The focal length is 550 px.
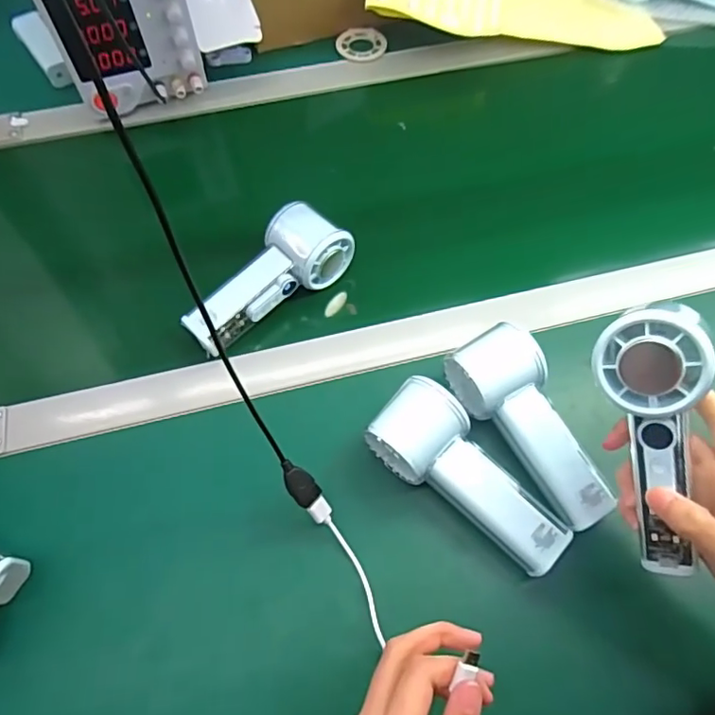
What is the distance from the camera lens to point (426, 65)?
648 millimetres

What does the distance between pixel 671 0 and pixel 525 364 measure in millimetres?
604

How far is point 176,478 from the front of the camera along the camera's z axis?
0.42 m

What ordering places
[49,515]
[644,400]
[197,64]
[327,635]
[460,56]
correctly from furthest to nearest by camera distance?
1. [460,56]
2. [197,64]
3. [49,515]
4. [327,635]
5. [644,400]

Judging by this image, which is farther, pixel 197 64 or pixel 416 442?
pixel 197 64

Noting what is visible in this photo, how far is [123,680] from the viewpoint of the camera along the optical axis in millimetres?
375

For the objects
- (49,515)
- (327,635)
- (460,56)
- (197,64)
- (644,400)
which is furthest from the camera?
(460,56)

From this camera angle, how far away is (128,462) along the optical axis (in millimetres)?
423

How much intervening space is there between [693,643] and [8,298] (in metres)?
1.05

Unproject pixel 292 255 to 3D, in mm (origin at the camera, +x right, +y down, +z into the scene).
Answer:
(-54, -85, 464)

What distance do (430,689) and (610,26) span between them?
722 mm

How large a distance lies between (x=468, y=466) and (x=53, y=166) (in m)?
0.57

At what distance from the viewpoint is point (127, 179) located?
66.7cm

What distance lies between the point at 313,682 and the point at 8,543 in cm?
24.3

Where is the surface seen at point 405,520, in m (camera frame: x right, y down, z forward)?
(0.034, 0.117, 0.397)

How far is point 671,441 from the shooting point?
0.996 ft

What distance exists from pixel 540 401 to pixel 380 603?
0.18m

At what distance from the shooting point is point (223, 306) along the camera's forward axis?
1.505 ft

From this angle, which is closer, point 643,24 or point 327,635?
point 327,635

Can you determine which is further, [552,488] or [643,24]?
[643,24]

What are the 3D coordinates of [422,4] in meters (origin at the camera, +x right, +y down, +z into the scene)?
(0.068, -0.371, 0.582)

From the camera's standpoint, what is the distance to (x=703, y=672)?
0.36m

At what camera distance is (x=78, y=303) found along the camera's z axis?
809 mm
